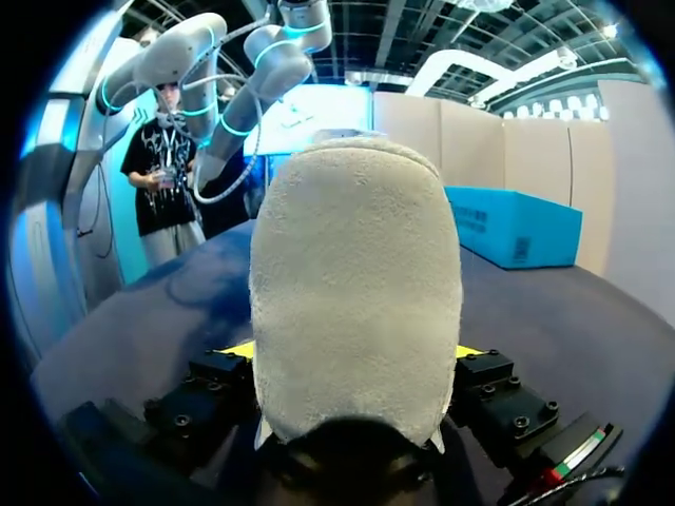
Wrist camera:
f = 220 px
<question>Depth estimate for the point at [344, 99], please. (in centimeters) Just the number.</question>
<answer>147.6</answer>
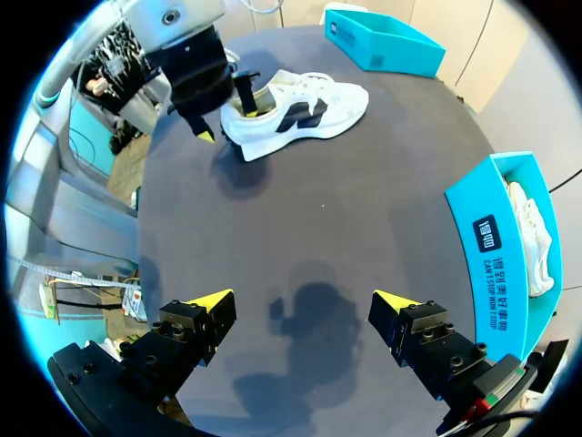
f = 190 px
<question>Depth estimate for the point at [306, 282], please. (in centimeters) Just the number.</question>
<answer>27.3</answer>
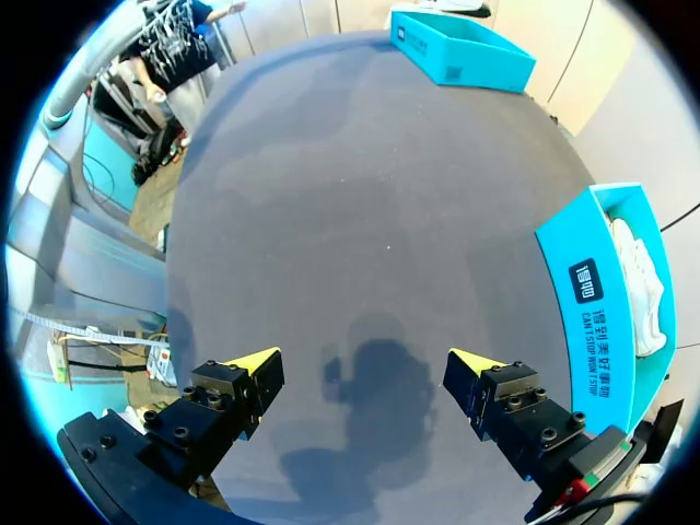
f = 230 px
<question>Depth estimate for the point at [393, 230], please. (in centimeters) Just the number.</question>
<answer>30.9</answer>
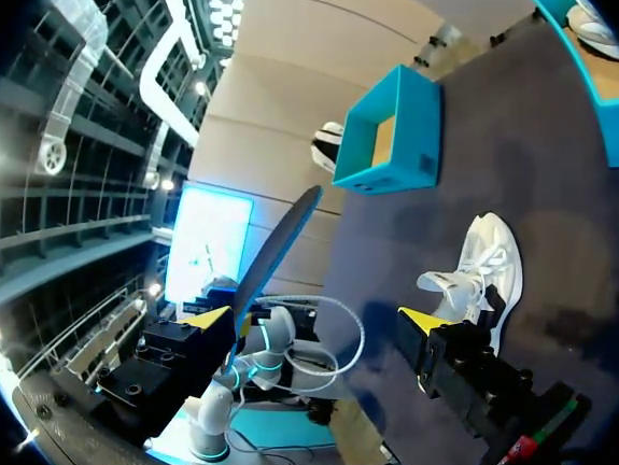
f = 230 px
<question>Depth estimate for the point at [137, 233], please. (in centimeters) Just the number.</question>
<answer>458.6</answer>
